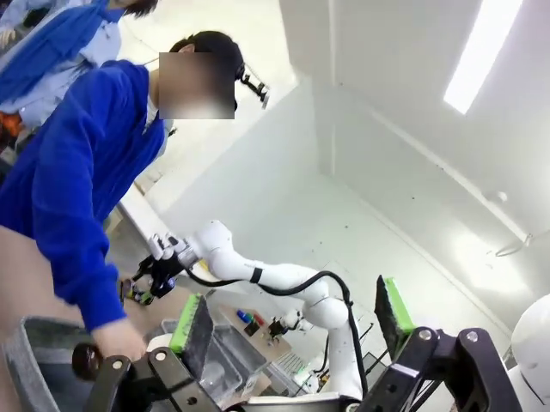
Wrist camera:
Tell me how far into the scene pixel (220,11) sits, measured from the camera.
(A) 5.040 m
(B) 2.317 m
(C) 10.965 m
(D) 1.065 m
(B) 2.317 m
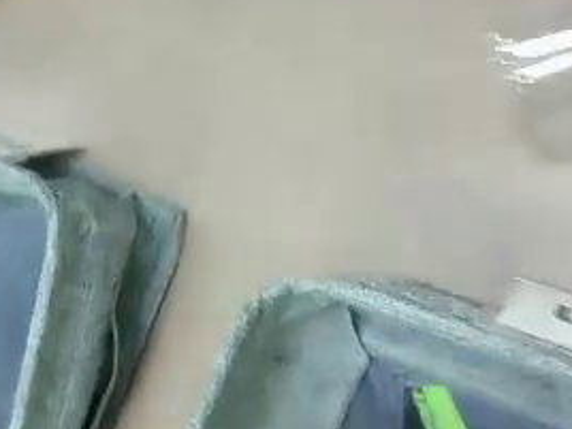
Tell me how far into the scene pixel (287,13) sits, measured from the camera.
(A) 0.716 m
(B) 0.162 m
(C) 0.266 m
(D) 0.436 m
(D) 0.436 m
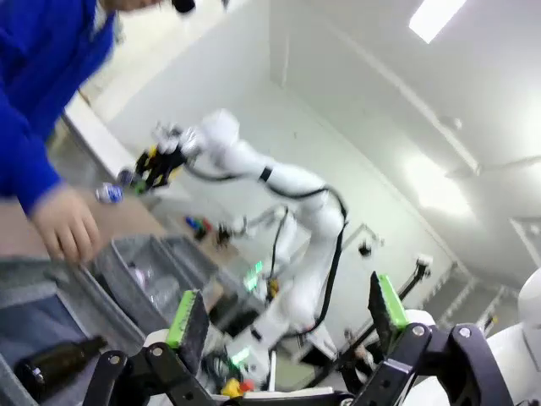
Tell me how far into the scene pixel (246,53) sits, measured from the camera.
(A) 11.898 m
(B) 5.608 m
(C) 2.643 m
(C) 2.643 m
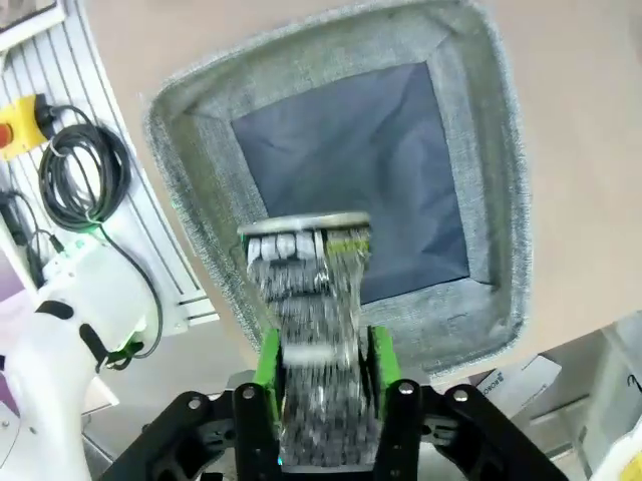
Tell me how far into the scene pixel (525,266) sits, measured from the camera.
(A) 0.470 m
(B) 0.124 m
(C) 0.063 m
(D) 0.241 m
(D) 0.241 m
